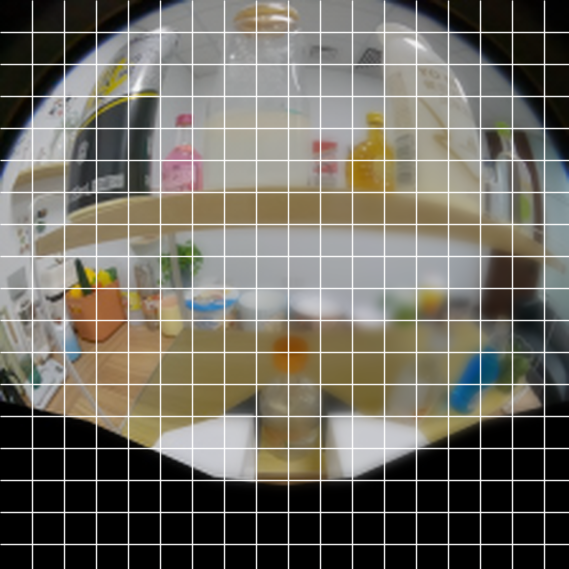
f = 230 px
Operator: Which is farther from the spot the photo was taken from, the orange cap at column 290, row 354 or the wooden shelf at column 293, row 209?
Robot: the orange cap
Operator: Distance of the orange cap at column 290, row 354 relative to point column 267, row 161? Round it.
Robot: 0.08 m
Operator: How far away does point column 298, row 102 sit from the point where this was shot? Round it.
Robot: 0.06 m
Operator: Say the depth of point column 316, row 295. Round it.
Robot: 0.60 m
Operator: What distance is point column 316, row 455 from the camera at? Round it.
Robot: 0.13 m
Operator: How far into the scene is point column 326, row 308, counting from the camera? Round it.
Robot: 0.56 m
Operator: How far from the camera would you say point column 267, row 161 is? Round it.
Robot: 0.07 m
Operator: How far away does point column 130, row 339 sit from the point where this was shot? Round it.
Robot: 0.50 m
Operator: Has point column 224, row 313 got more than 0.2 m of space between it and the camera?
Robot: yep
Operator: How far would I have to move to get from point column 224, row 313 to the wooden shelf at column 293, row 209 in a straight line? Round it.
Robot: 0.47 m
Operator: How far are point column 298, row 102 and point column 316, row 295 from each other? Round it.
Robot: 0.55 m
